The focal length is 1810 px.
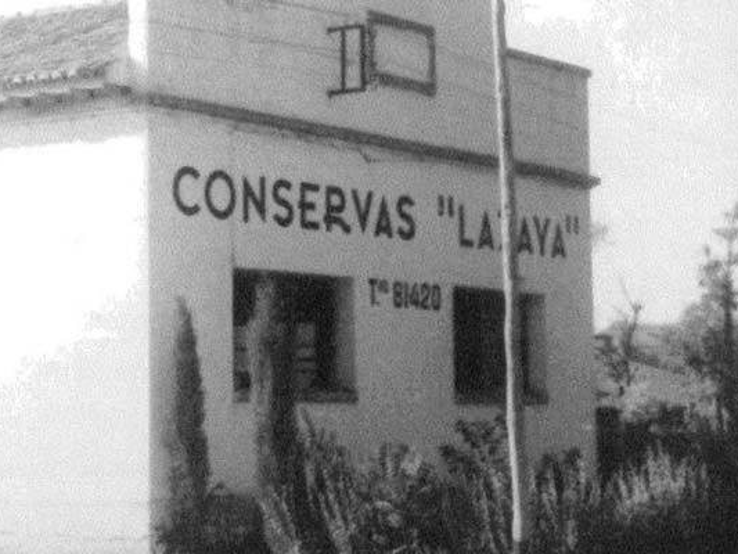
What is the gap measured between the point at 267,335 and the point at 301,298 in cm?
166

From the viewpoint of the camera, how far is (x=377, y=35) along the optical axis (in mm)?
19401

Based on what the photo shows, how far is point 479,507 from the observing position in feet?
52.3

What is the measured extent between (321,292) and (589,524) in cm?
438

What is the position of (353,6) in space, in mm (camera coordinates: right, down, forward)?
(-160, -2859, 19160)

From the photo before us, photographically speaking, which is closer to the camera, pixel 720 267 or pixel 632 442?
pixel 632 442

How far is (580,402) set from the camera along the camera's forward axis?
22.7 metres

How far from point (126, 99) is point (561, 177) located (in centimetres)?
730

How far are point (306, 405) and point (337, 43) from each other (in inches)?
149

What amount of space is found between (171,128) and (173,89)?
36 centimetres

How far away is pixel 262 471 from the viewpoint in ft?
55.7

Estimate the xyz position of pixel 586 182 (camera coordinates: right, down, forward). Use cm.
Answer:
(275, -120, 2285)

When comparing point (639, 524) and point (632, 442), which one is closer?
point (639, 524)

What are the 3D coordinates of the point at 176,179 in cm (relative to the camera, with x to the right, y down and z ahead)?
(-179, -91, 1697)

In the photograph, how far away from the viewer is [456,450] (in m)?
19.3

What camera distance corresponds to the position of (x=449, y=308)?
20.5 meters

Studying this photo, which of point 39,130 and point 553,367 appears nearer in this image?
point 39,130

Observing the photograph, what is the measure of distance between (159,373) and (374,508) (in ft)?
7.78

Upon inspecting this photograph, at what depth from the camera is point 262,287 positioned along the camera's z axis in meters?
18.0

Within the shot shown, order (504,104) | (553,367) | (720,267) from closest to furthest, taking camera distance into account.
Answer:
(504,104)
(553,367)
(720,267)

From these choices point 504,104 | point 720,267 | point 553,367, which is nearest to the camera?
point 504,104

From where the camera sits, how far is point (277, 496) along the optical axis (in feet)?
53.3

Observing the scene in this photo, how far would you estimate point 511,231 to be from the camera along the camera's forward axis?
51.0 ft
